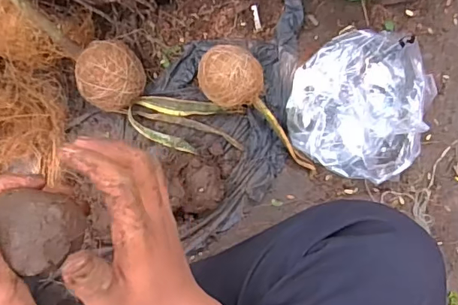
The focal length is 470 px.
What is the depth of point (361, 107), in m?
0.607
